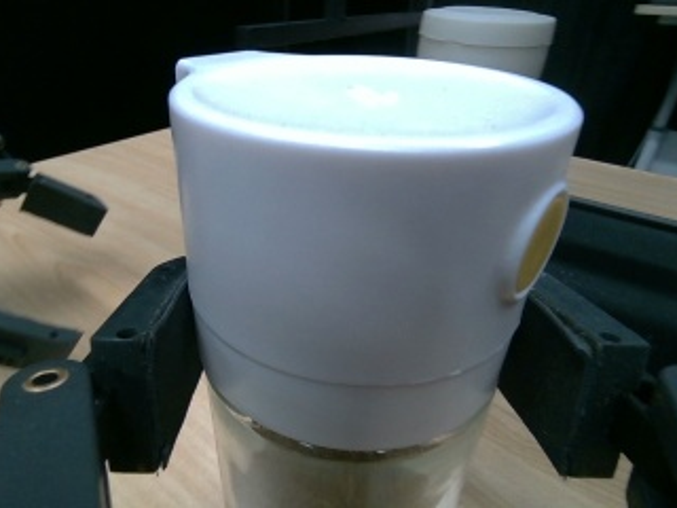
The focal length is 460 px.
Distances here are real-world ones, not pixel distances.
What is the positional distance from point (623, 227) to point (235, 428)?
0.349m

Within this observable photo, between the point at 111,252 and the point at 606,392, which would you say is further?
the point at 111,252

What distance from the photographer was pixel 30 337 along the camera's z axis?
16.6cm

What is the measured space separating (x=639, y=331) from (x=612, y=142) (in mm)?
1871

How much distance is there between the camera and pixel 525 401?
82 mm

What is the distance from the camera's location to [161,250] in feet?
0.985

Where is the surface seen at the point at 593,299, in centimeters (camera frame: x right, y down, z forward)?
(13.9, 2.5, 26.2)

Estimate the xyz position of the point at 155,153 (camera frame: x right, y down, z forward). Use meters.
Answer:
(-0.191, -0.105, 0.464)

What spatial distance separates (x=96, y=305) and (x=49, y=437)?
0.729 feet

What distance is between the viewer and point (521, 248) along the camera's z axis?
51 mm

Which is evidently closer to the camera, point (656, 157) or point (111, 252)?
point (111, 252)

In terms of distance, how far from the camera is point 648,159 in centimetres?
158.0

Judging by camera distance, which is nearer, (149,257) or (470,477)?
(470,477)

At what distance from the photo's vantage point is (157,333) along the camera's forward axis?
0.218 feet

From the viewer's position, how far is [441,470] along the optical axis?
72 mm

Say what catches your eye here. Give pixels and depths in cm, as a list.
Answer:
- jar (362,276): 4.7 cm

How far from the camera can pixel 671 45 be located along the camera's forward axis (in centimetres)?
161.0

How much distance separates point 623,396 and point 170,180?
0.396 m
